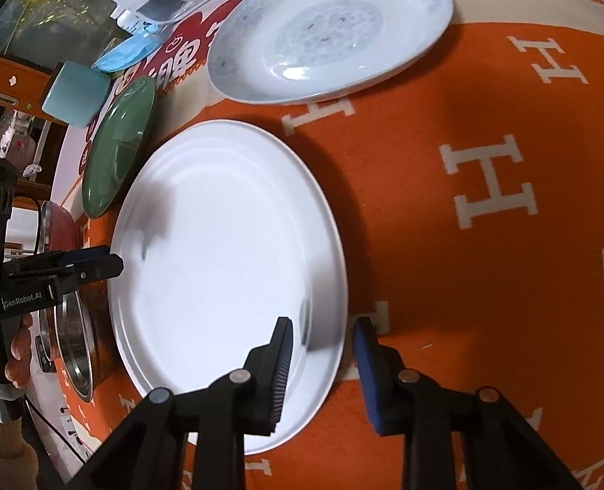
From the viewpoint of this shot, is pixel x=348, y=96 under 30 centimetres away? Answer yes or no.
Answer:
yes
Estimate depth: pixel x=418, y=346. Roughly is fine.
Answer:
It's 12 centimetres away.
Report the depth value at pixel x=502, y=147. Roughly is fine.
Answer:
That's 11 centimetres.
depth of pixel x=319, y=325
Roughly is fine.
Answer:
It's 12 centimetres away.
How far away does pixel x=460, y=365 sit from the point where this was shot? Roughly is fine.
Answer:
Maybe 11 centimetres.
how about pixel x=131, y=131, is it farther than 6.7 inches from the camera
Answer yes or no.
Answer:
yes
